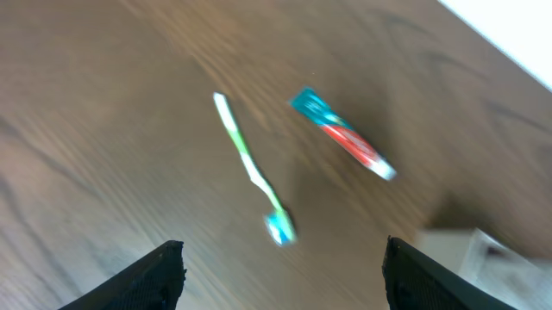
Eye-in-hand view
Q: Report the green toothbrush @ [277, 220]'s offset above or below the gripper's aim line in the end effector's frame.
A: Down 12.9 centimeters.
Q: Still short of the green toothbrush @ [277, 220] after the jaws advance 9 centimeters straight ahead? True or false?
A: True.
